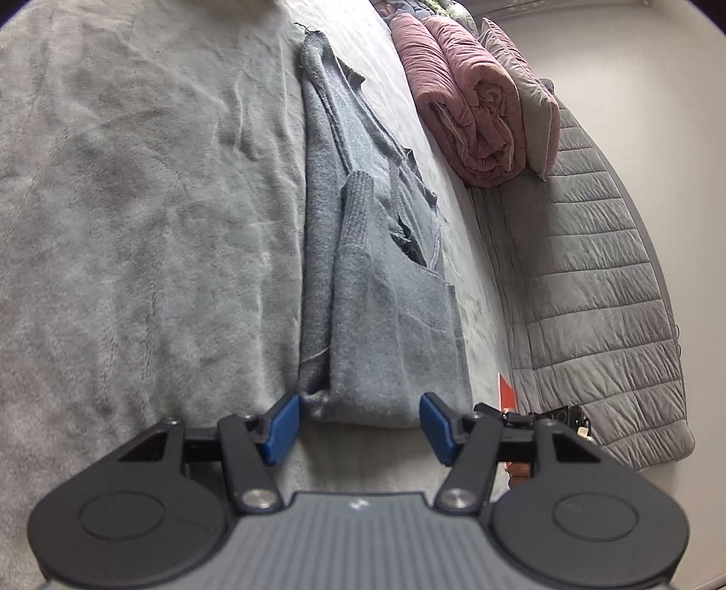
Query: What's the depth of the sweater in this frame? Answer in a sentence.
Result: Its depth is about 20.1cm.
Query: Depth to the grey fleece bed cover located at <135, 218>, please. Tell me briefly.
Result: Around 9.5cm.
Query: Give the pixel coordinates of the rolled pink quilt.
Result: <462, 108>
Query: Determine the distance from the spot at <185, 197> to the spot at <177, 385>. Tell me briefly.
Result: roughly 7.3cm
